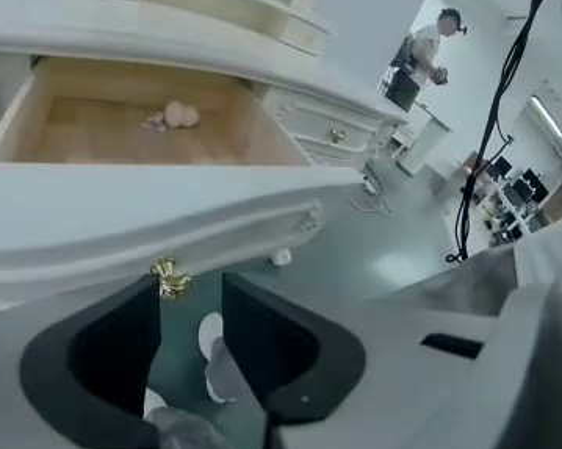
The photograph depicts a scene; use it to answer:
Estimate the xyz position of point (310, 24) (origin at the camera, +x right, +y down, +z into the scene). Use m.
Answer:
(0.123, -0.525, 0.519)

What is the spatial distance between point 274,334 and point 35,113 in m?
0.295

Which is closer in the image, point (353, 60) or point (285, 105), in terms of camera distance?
point (285, 105)

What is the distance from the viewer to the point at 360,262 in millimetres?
1506

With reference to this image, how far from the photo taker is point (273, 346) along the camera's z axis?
82 millimetres

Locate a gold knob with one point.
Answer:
(165,280)

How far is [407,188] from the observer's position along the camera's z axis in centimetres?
266.0

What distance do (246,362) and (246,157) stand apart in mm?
284

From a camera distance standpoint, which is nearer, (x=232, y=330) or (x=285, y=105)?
(x=232, y=330)

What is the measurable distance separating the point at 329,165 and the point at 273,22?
41.1cm

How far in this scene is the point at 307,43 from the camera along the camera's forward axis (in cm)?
56.5

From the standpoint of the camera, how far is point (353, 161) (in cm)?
61.9

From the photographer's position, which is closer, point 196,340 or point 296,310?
point 296,310

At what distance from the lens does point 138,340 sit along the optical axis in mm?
80

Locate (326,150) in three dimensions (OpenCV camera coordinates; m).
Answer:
(0.107, -0.159, 0.532)

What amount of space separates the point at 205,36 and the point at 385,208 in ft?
6.827

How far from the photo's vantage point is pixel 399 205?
2.286m

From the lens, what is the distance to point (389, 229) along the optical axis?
1.915 m
